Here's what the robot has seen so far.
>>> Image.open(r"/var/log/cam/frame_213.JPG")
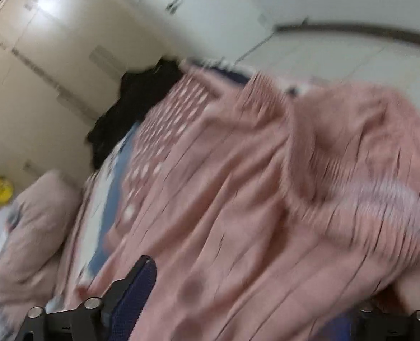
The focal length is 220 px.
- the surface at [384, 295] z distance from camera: 6.8 centimeters
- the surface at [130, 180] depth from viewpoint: 43.2 centimeters
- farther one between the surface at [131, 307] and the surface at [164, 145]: the surface at [164, 145]
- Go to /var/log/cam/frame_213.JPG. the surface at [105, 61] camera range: 150.9 centimeters
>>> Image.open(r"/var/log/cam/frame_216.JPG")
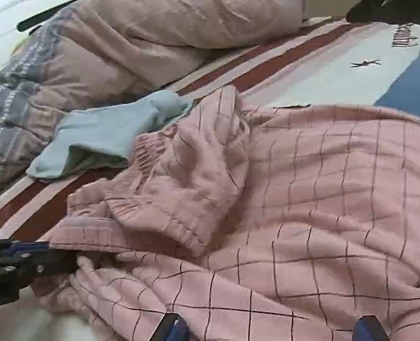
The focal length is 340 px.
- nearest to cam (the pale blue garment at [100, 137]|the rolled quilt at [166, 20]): the pale blue garment
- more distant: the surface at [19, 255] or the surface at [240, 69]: the surface at [240, 69]
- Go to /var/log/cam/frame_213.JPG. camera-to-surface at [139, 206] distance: 30.0 centimeters
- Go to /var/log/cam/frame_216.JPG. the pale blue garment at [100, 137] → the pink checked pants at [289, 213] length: 31.5 centimeters
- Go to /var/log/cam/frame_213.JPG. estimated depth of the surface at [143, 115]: 77.8 centimeters
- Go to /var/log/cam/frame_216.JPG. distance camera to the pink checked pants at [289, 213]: 15.8 centimeters
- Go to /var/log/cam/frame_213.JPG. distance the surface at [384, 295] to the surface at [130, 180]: 44.1 centimeters
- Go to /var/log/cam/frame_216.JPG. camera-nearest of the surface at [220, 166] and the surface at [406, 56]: the surface at [220, 166]
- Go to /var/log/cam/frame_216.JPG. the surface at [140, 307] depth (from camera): 15.0 centimeters
